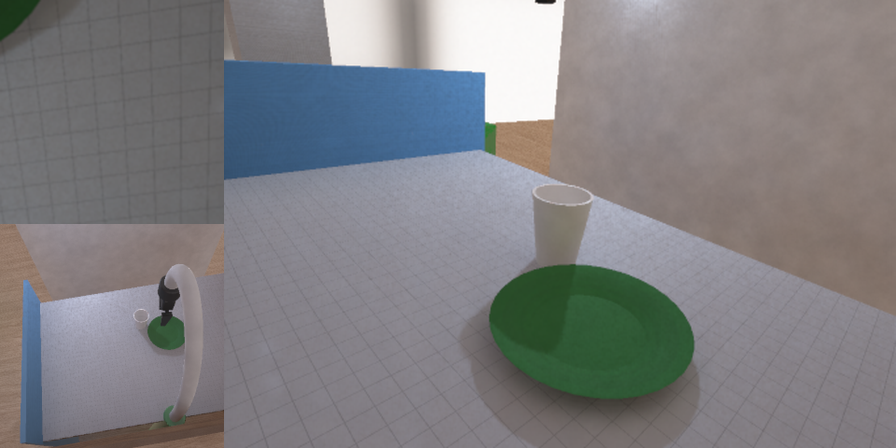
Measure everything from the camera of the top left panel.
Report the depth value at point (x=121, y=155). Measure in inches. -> 16.5 inches.
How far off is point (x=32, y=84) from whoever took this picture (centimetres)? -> 38.6 centimetres.
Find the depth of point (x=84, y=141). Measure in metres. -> 0.410 metres.
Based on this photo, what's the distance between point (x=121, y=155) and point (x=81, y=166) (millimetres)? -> 31 millimetres.
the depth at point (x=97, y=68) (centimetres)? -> 39.0 centimetres.
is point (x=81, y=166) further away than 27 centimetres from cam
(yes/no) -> Yes.
